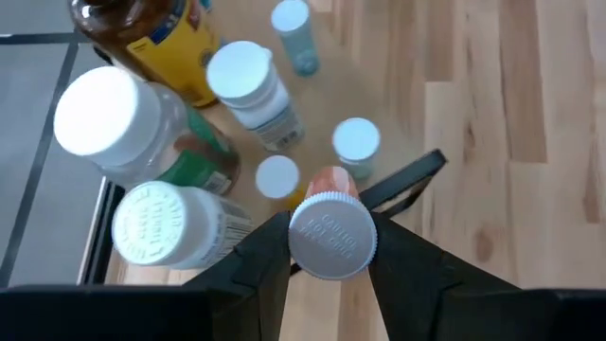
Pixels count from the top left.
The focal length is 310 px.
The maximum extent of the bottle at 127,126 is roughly 11 cm.
